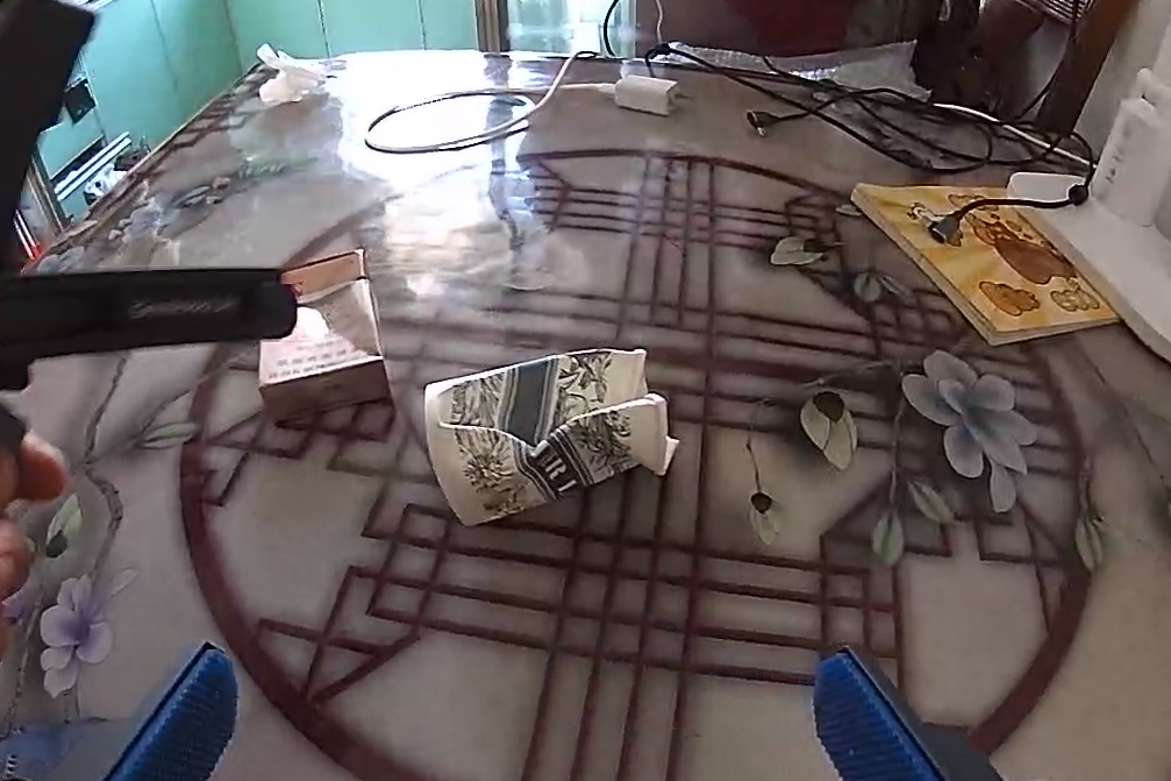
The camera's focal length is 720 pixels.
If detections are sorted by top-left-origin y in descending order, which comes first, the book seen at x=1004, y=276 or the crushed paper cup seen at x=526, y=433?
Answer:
the crushed paper cup
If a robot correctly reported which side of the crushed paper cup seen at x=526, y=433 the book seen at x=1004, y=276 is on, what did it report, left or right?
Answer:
right
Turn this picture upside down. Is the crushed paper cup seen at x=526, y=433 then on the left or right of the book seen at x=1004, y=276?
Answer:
right
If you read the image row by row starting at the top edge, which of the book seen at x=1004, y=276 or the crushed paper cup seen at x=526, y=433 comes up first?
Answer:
the book
